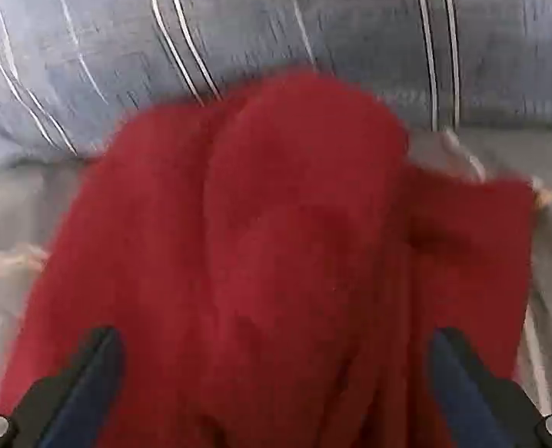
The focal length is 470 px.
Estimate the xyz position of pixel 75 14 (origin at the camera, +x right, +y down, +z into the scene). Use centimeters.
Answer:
(-13.3, -13.8, 26.9)

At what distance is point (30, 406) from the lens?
0.265 feet

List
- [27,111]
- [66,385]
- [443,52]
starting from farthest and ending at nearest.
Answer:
1. [27,111]
2. [443,52]
3. [66,385]

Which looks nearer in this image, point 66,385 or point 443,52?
point 66,385

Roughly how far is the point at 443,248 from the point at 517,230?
0.037m

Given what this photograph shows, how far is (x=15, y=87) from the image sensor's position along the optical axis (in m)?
0.316

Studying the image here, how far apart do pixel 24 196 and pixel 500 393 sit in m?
0.364

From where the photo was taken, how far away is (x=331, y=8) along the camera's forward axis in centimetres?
23.0

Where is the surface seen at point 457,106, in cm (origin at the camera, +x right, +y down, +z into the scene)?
(10.3, -6.5, 24.5)

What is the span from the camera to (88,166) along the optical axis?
0.347m

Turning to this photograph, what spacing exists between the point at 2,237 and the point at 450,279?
31.0 centimetres

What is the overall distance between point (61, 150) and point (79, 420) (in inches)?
12.69

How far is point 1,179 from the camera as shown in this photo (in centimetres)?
36.7

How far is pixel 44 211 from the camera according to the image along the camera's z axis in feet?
1.053

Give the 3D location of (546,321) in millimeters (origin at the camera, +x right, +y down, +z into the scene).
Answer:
(114, 43, 172)

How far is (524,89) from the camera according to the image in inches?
8.77

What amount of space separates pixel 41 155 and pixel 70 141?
0.040 meters

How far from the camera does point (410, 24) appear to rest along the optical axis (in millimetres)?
223

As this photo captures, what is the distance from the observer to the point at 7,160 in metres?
0.377

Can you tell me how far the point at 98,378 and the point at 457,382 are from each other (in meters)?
0.083

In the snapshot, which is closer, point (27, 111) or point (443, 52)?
point (443, 52)

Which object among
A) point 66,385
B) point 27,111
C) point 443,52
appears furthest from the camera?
point 27,111
